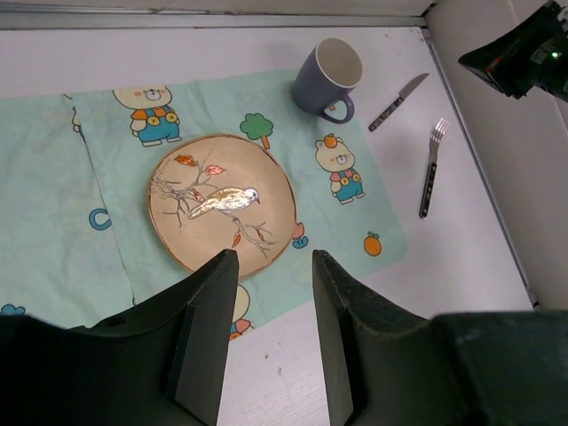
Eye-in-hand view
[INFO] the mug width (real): 8.3 centimetres
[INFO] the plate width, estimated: 19.2 centimetres
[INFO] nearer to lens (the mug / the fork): the mug
